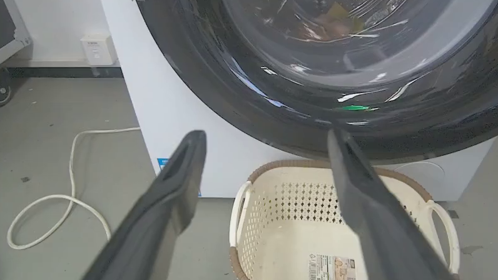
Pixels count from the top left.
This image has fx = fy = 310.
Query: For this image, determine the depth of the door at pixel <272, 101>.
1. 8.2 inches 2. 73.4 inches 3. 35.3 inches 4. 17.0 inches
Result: 4
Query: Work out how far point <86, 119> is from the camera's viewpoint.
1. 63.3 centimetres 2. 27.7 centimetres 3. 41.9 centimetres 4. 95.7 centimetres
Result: 4
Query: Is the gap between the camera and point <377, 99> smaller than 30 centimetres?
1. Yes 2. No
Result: 2
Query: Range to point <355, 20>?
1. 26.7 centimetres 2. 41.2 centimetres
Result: 2
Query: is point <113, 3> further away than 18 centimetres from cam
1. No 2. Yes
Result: 2
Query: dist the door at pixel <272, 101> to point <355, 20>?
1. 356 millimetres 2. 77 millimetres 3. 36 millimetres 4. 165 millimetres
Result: 4
